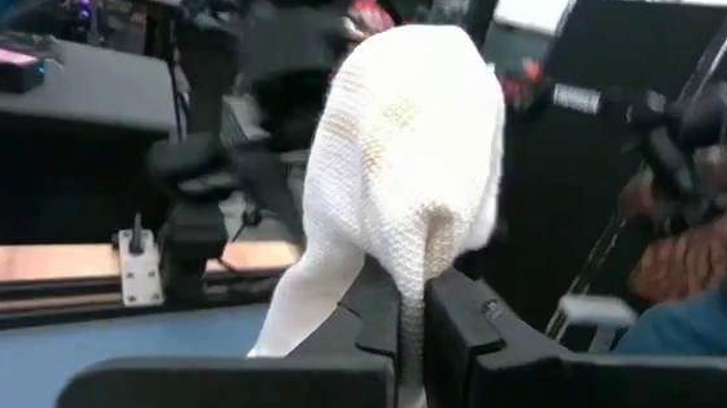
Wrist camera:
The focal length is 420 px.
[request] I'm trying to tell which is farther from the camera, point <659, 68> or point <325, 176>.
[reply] point <659, 68>
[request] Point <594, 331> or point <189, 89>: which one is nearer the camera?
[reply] point <189, 89>
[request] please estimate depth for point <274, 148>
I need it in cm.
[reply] 25.7
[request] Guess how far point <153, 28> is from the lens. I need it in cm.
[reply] 220.0
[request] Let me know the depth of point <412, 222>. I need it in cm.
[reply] 8.8
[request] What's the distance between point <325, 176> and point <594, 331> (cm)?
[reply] 132.3
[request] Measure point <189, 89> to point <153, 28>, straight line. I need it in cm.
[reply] 204.1
